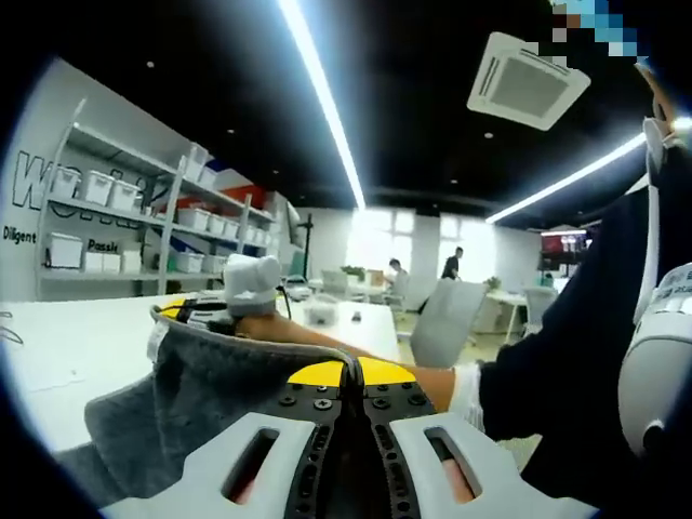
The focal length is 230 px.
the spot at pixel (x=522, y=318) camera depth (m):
3.5
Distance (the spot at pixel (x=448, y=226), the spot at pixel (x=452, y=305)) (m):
5.1
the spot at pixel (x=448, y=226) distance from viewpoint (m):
5.4
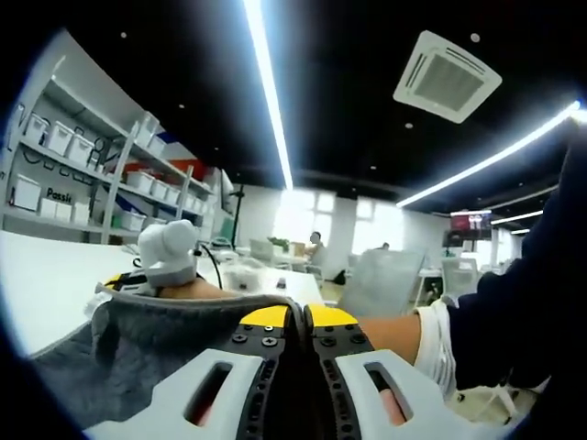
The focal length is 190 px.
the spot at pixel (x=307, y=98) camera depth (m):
2.2
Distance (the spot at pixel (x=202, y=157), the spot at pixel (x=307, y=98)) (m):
3.1
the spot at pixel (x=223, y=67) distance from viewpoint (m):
1.6
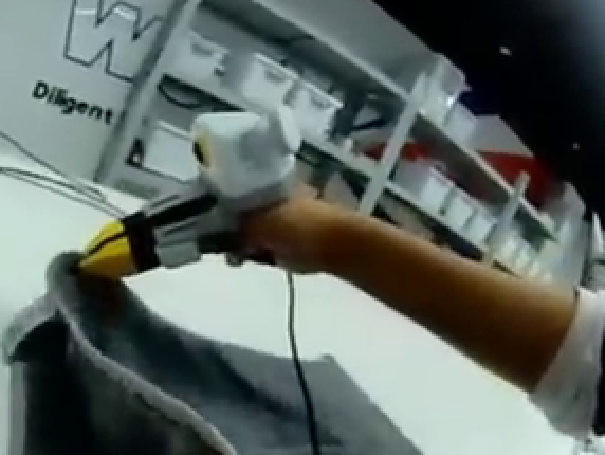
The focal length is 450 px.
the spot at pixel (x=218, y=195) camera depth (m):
0.3
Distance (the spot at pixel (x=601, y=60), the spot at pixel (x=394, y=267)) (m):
3.2
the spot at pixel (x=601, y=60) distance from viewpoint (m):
2.5
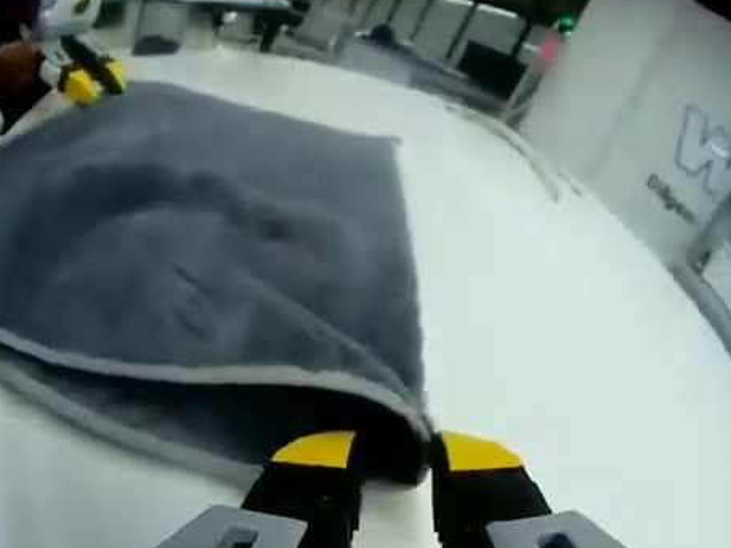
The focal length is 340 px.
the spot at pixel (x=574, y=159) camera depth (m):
2.3
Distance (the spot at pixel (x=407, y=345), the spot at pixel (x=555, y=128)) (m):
3.1
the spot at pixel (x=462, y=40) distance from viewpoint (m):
3.4
